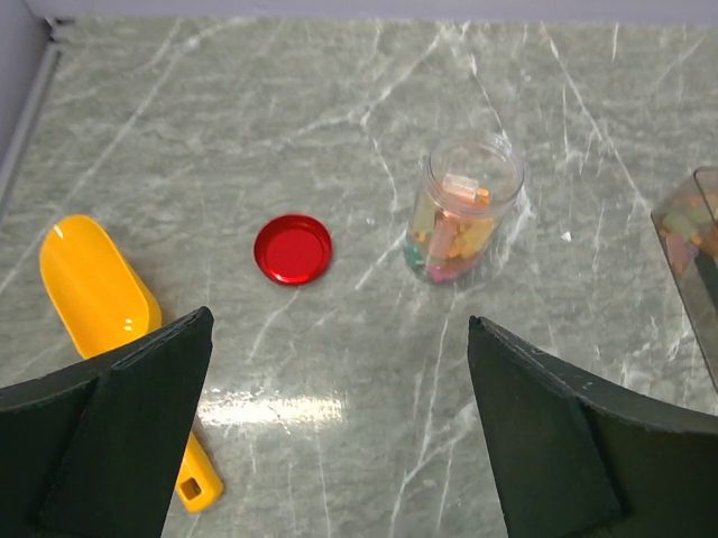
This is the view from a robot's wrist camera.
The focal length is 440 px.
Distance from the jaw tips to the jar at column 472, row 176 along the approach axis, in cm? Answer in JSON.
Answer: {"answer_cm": 15.9}
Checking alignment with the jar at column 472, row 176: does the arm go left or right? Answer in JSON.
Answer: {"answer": "right"}
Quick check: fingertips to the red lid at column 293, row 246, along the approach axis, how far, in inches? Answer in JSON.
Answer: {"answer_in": 6.9}
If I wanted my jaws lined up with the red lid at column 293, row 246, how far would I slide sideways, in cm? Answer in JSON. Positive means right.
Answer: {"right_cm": -5.2}
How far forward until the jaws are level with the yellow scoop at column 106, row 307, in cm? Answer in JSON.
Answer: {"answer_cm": 9.3}
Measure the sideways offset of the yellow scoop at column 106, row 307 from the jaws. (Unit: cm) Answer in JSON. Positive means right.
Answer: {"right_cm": -17.4}
